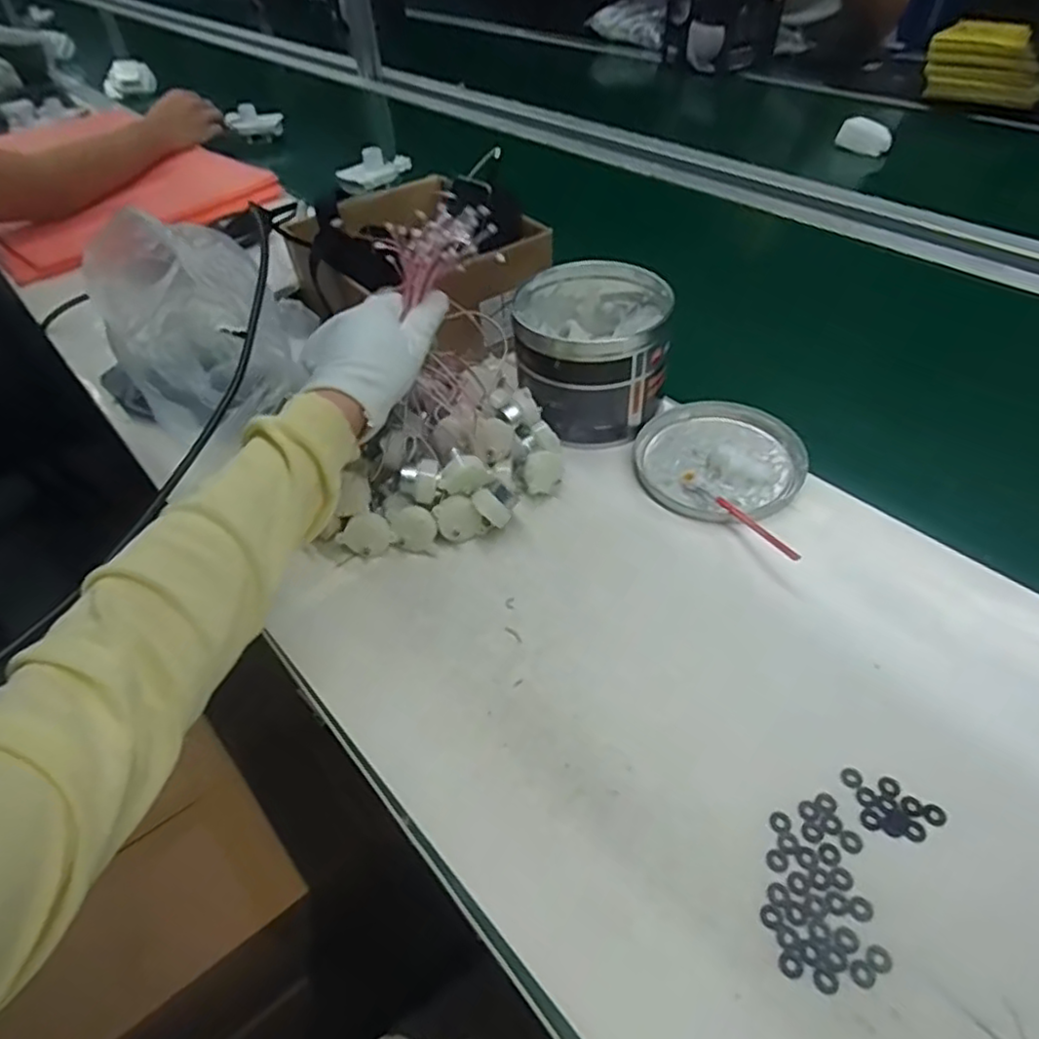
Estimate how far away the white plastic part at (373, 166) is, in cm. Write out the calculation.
Edge pixels: (350, 193), (400, 155)
True size: about 9.4 cm
Apparent size = sqrt((400 - 350)^2 + (193 - 155)^2) = 63 px
Focal length: about 660 px
Distance from the camera = focal length * true size / apparent size = 660 * 9.4 / 63 = 98.5 cm
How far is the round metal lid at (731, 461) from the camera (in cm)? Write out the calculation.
Edge pixels: (632, 459), (808, 459)
True size: about 14.1 cm
Apparent size = 808 - 632 = 176 px
Distance from the camera = focal length * true size / apparent size = 660 * 14.1 / 176 = 52.9 cm
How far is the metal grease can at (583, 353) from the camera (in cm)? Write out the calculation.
Edge pixels: (592, 260), (592, 446)
True size: about 15.8 cm
Apparent size = 446 - 260 = 186 px
Distance from the camera = focal length * true size / apparent size = 660 * 15.8 / 186 = 56.1 cm
